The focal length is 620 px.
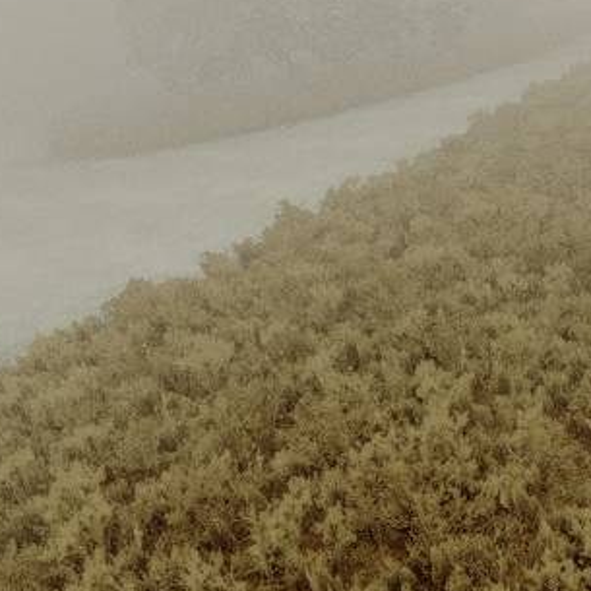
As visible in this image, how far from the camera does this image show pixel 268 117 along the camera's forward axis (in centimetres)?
2904

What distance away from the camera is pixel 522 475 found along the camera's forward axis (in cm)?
490

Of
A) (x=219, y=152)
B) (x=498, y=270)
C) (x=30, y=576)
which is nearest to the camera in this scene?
(x=30, y=576)

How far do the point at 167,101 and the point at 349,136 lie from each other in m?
24.5

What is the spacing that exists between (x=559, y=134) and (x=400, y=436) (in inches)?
447

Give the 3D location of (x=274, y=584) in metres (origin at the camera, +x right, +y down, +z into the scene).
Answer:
(-0.14, 2.30, 4.93)

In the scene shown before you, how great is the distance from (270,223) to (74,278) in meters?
4.54

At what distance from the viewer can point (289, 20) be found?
3403 centimetres

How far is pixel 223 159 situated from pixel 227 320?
1597 centimetres

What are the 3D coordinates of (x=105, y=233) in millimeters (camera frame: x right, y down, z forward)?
(-5069, -1683, 17903)

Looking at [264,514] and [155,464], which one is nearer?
[264,514]

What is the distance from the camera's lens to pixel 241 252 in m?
12.1

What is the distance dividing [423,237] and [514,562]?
22.3 ft

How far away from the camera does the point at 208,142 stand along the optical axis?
27.7 meters

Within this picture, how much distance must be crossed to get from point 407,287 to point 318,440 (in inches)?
110

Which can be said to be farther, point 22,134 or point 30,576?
point 22,134

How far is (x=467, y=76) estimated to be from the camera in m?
31.2

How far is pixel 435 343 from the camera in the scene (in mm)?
7192

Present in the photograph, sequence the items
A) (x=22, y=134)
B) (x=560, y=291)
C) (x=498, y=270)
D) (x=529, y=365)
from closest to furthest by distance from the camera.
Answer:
(x=529, y=365), (x=560, y=291), (x=498, y=270), (x=22, y=134)

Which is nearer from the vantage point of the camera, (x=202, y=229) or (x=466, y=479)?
(x=466, y=479)

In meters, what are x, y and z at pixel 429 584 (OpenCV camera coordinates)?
(1.02, 2.18, 4.53)
